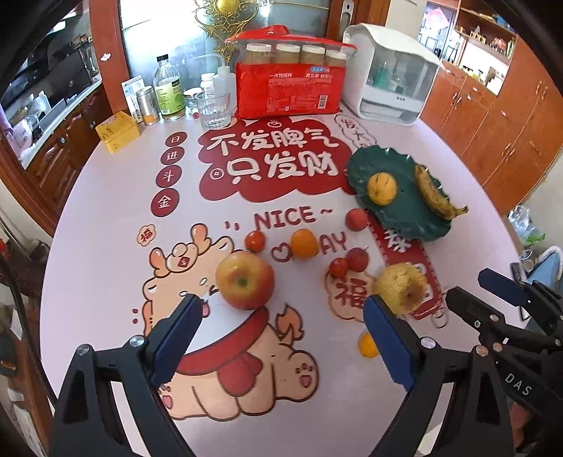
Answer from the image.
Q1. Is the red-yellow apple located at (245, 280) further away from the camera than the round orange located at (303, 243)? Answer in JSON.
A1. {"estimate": false}

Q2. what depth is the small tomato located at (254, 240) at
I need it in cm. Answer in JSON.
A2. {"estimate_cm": 27.7}

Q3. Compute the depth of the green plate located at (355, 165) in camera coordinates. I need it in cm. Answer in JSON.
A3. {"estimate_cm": 37.1}

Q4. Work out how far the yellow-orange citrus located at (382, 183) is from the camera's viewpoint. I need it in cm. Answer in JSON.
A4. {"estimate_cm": 30.9}

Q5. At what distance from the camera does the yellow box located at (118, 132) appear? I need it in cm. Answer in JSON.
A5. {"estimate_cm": 37.9}

